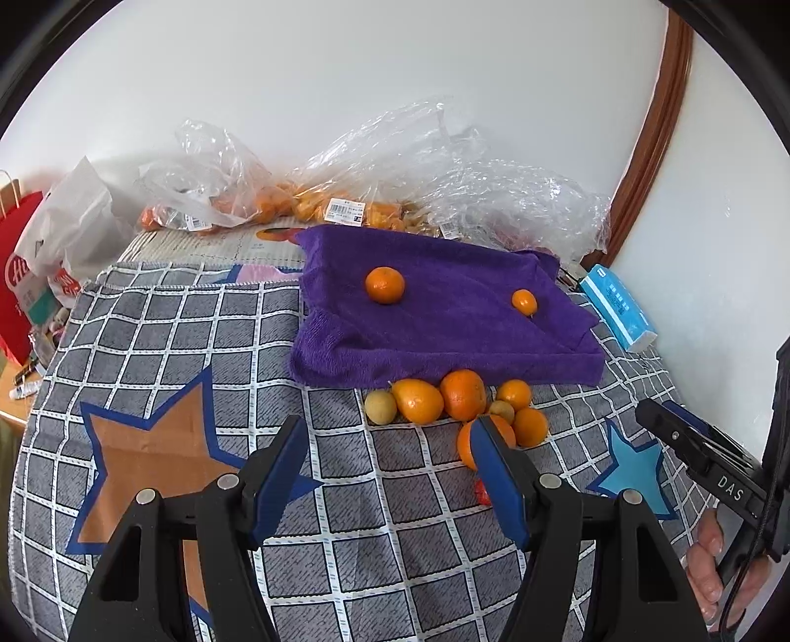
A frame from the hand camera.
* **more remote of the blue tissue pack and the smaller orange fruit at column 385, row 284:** blue tissue pack
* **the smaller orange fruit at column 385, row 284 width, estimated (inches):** 1.6
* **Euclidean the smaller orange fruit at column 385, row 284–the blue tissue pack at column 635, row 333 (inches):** 15.6
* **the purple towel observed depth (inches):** 12.7
